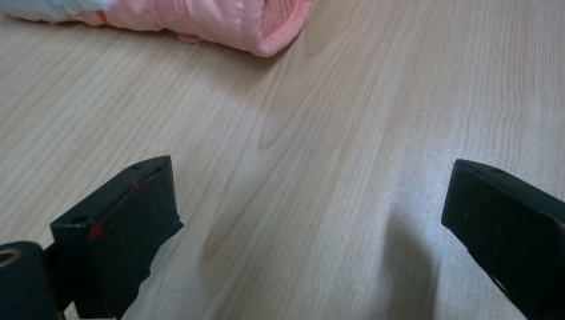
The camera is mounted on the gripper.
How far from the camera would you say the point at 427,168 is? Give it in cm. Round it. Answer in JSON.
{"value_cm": 12}
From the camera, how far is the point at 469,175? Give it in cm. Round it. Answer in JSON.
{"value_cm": 8}
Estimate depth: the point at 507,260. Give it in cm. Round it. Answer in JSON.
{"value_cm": 7}
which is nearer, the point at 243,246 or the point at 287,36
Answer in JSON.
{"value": "point at 243,246"}
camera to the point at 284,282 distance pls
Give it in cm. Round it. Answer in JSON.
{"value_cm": 10}
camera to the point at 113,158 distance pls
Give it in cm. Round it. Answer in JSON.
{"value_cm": 13}
